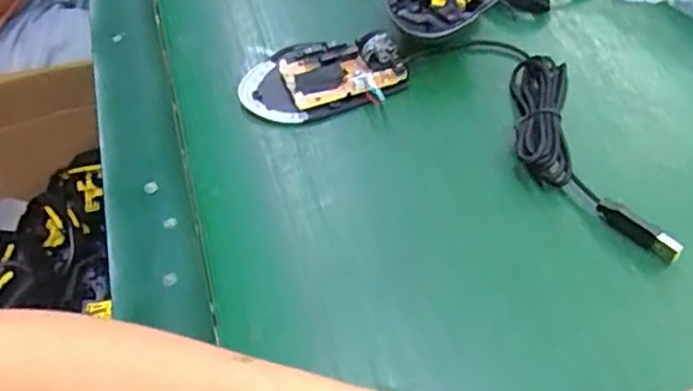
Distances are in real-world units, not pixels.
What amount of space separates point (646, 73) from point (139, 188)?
0.343m

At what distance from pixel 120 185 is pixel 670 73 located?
0.368 m

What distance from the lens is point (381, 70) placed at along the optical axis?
1.511 feet

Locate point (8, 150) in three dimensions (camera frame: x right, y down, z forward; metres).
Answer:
(-0.370, -0.049, 0.756)

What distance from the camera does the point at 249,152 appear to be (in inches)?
17.13

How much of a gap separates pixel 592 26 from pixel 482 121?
0.134 meters

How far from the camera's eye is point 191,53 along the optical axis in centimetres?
50.8

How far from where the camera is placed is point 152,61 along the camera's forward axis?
0.499 metres

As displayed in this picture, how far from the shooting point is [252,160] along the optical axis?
430 millimetres

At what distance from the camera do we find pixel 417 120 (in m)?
0.448

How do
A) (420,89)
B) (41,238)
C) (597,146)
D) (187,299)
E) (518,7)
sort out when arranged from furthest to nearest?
(41,238) → (518,7) → (420,89) → (597,146) → (187,299)

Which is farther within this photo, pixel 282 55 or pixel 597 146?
pixel 282 55

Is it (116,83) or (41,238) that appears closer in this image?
(116,83)

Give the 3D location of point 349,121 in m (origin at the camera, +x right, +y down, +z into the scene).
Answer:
(0.002, -0.048, 0.452)

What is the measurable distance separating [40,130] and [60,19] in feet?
0.564

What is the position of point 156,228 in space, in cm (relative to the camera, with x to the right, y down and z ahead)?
(-10.9, 1.9, 39.9)

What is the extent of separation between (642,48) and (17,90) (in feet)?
1.908

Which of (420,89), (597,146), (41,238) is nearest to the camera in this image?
(597,146)

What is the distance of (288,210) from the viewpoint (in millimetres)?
400

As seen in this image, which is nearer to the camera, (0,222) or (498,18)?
(498,18)

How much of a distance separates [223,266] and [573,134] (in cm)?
21.9

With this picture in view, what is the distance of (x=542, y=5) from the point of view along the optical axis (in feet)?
1.663

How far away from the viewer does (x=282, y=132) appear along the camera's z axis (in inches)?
17.54
